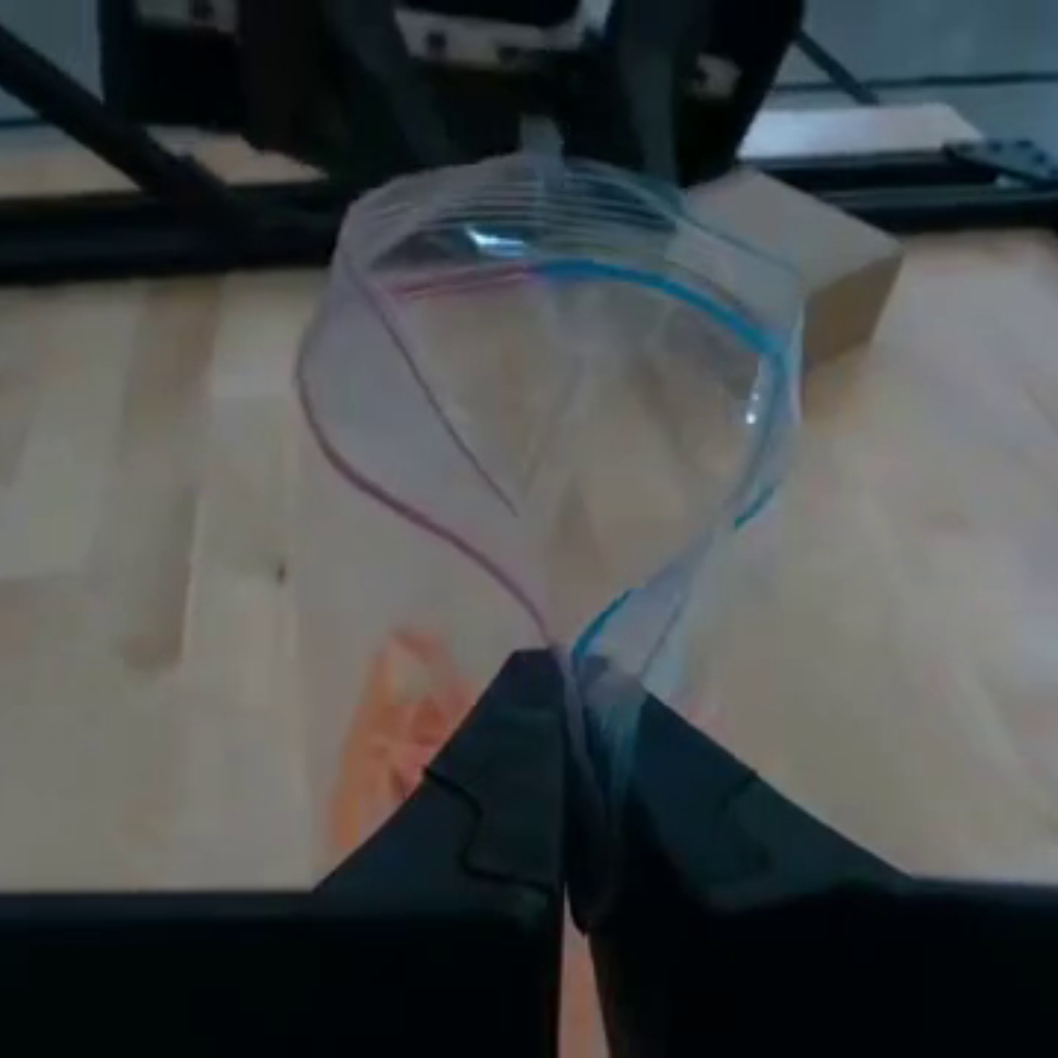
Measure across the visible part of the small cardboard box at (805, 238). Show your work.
True size: about 10.9 cm
Edge pixels: (759, 175), (873, 331)
Size in pixels = sqrt((873 - 759)^2 + (331 - 175)^2) = 193 px
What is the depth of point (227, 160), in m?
0.66
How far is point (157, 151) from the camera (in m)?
0.52
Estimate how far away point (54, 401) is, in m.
0.48
